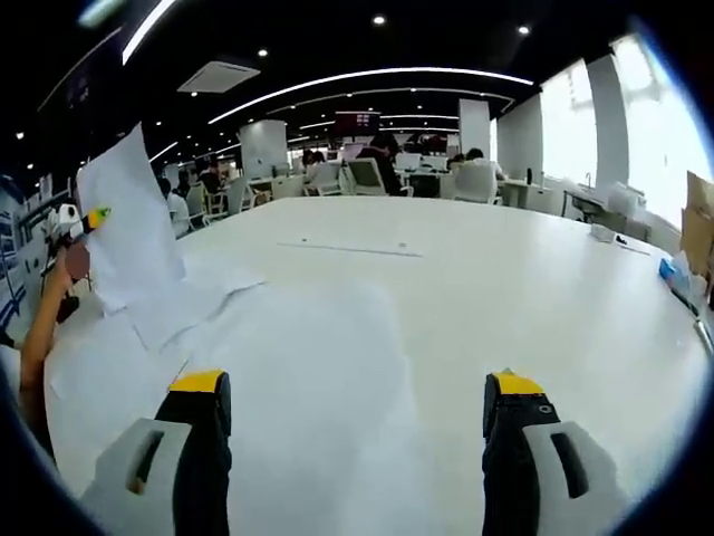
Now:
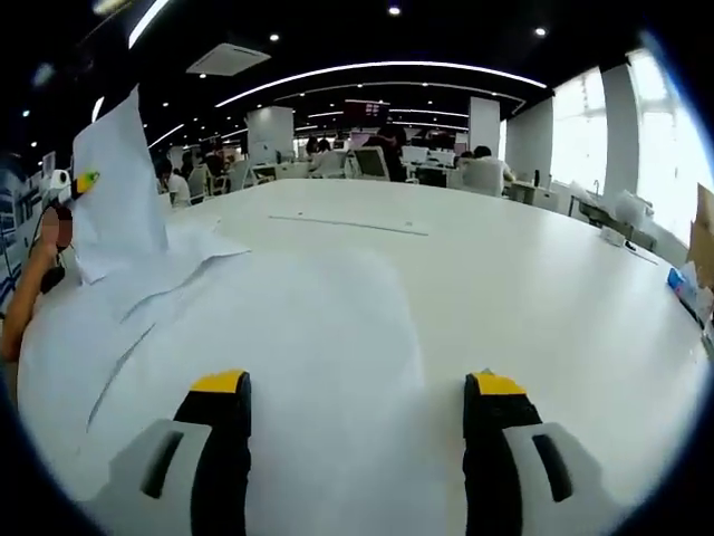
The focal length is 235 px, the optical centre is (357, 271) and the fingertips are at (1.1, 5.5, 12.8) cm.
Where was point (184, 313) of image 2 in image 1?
[215, 346]
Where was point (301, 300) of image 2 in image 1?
[319, 329]
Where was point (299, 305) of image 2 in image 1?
[318, 333]
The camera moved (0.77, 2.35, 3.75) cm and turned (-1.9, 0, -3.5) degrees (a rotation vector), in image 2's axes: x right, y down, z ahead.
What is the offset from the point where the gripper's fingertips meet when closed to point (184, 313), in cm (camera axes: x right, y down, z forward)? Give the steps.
Match in image 1: (215, 346)
Lens distortion: too large to triangulate
Estimated depth ~ 16.3 cm
Right of the camera ~ -15.1 cm
Down from the camera ~ 3.7 cm
Offset = (right, down, depth) - fingertips = (-15.1, 3.7, 16.3) - (1.1, 5.5, 12.8) = (-16.2, -1.8, 3.5) cm
Is that point where the fingertips would close? no
